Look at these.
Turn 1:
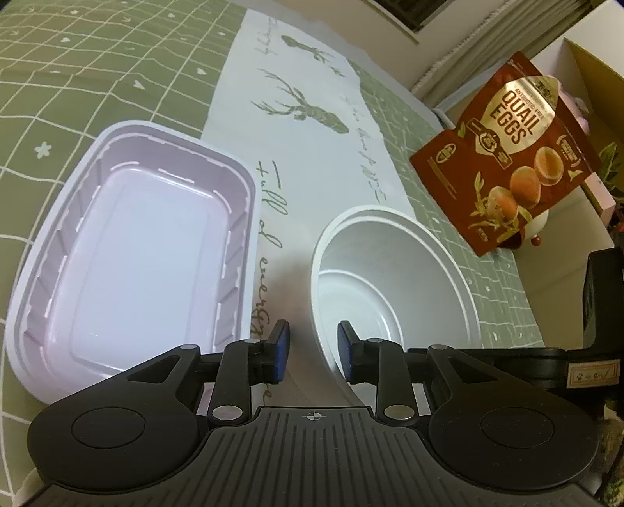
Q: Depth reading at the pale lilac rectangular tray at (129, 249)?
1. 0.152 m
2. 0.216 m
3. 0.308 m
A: 1
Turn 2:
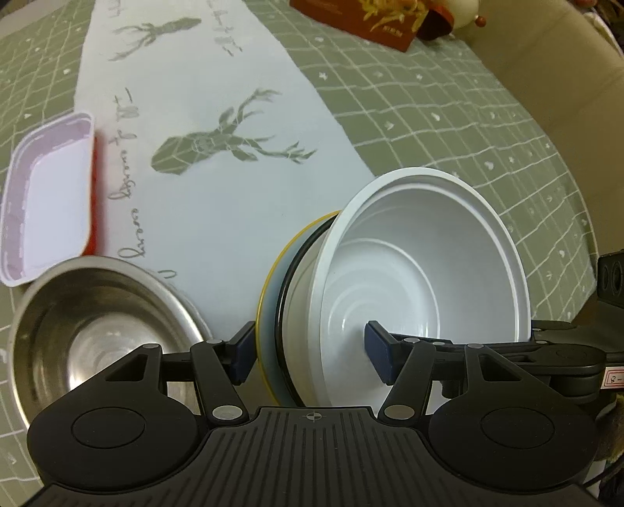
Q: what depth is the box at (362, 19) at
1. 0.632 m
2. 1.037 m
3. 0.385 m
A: 3
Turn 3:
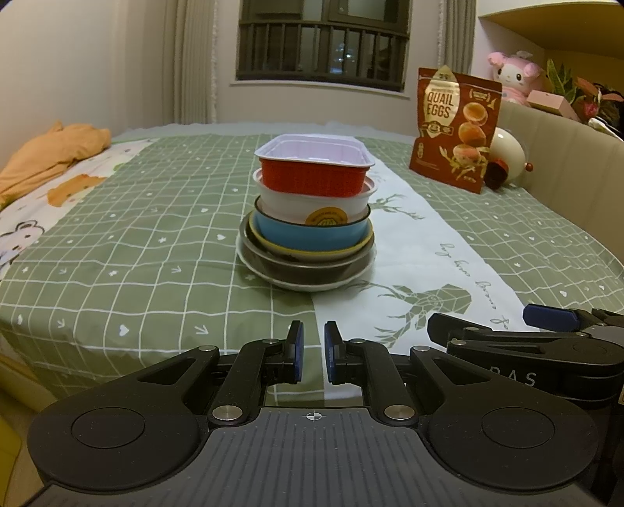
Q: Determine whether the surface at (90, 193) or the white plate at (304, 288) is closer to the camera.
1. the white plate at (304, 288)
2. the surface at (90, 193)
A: 1
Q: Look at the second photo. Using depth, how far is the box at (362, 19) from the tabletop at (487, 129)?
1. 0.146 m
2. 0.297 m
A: 2
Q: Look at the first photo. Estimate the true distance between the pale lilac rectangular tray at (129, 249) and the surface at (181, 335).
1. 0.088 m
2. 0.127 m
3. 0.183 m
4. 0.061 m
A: 4
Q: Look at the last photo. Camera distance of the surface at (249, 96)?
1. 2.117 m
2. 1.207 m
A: 1
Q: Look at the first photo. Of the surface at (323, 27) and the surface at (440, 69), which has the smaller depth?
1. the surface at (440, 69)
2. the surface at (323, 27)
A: 2
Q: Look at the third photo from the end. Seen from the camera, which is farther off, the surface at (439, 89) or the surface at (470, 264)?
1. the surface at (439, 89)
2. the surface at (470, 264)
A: 1
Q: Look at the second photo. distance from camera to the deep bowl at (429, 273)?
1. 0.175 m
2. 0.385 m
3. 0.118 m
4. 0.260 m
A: 1
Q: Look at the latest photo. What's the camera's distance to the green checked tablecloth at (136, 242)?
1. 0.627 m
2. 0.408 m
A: 2
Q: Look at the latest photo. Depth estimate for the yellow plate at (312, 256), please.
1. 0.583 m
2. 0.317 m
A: 2
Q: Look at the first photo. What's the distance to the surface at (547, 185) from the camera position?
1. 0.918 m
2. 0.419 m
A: 2
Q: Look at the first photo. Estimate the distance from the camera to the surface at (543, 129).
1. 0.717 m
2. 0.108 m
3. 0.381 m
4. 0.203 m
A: 3
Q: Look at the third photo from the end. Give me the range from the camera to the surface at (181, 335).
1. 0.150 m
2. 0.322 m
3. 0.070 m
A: 1
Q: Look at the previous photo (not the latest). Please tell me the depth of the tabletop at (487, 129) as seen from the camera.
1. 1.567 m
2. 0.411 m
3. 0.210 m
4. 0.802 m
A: 2
